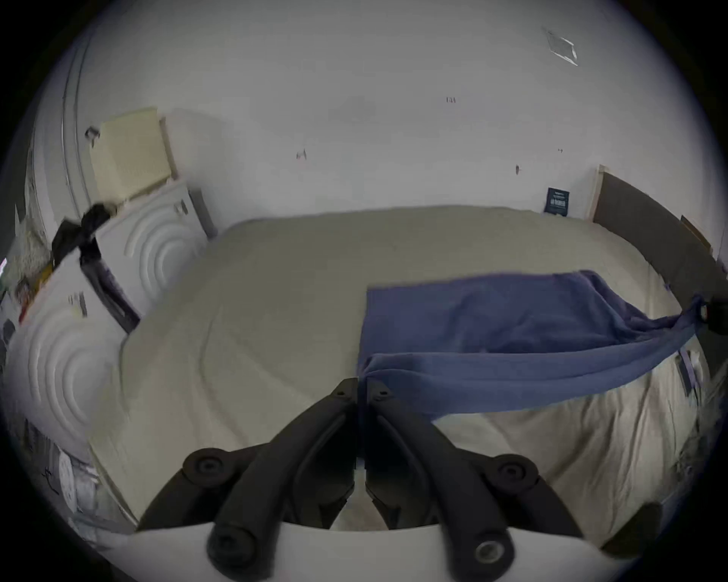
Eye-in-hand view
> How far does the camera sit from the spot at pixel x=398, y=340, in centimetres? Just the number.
32.3
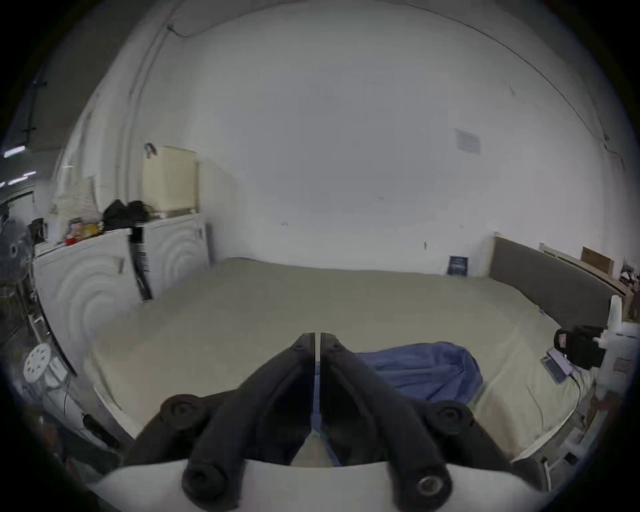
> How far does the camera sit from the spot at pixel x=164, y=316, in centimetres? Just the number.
53.9
